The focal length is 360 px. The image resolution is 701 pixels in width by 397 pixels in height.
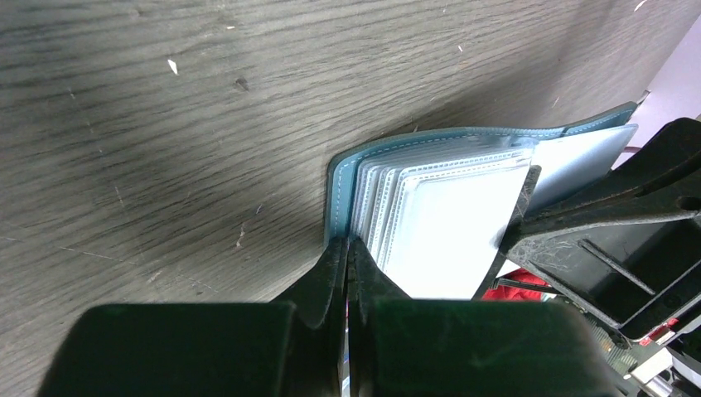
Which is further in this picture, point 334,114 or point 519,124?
point 519,124

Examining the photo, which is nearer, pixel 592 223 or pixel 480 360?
pixel 480 360

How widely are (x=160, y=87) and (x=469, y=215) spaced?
111mm

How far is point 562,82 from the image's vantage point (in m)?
0.228

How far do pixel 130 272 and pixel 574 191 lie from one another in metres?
0.184

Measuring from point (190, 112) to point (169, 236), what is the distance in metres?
0.034

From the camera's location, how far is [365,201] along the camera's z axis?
0.128 metres

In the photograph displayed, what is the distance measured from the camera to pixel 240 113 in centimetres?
8.4

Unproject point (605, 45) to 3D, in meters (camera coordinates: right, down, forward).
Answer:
(0.175, -0.105, 0.244)

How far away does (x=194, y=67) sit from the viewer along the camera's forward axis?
0.071 metres

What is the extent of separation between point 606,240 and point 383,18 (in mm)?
143

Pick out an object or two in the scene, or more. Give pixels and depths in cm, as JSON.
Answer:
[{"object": "pale pockets", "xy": [446, 240], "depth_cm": 14.4}]

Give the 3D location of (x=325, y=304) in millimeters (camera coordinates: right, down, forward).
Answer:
(-5, 23, 78)

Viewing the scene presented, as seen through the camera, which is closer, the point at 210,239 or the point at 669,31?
the point at 210,239

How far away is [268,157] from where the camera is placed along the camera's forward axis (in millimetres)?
98

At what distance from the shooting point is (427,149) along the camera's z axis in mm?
129

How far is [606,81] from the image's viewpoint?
0.306 meters

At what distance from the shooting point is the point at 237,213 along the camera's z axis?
0.103 metres
